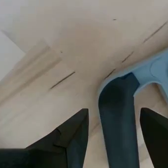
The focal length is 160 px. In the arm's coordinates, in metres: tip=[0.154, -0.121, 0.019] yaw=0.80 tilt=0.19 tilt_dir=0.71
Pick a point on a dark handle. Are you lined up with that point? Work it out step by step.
Dark handle: pixel (119, 121)
Going straight down, the gripper lands at: (111, 108)
Gap right in the picture ≈ 0.005 m
Gap up in the picture ≈ -0.011 m
Picture right, in the arm's axes = (cos(yaw), sin(yaw)) = (cos(0.80), sin(0.80)) = (0.697, 0.717)
Picture up, in the arm's axes = (-sin(yaw), cos(yaw)) = (-0.717, 0.697)
Move = gap right × picture right + gap up × picture up = 0.005 × (0.697, 0.717) + (-0.011) × (-0.717, 0.697) = (0.011, -0.004) m
New position = tip + move = (0.154, -0.121) + (0.011, -0.004) = (0.165, -0.125) m
Distance to move = √(0.011² + (-0.004)²) = 0.012 m
Lined up (within 0.02 m)? 0.012 < 0.02, so yes
